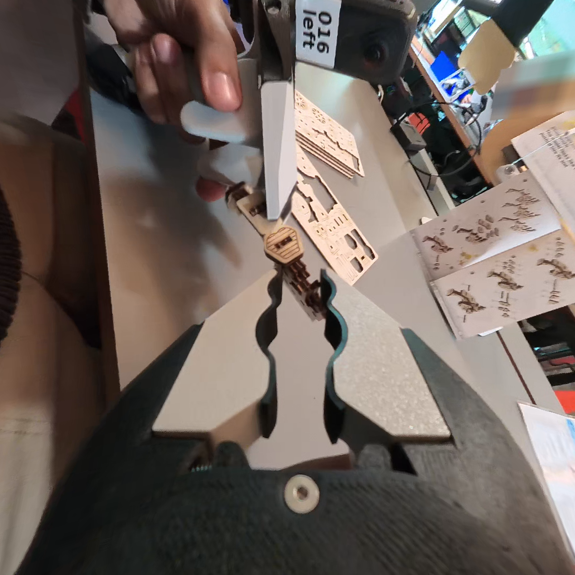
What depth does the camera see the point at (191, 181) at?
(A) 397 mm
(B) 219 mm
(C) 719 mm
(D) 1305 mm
B
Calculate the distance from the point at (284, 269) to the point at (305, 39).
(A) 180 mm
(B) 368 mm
A
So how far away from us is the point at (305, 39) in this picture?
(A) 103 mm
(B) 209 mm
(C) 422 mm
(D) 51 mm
B
